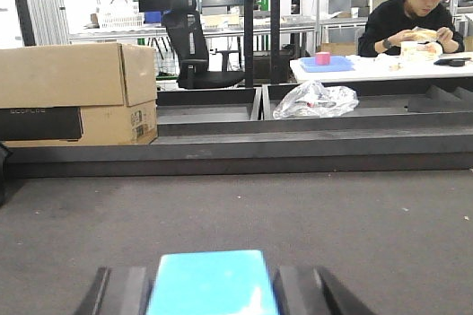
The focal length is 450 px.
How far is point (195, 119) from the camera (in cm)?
163.8
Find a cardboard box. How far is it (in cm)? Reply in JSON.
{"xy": [81, 94], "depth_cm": 95.3}
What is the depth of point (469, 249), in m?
0.66
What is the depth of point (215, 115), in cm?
167.6
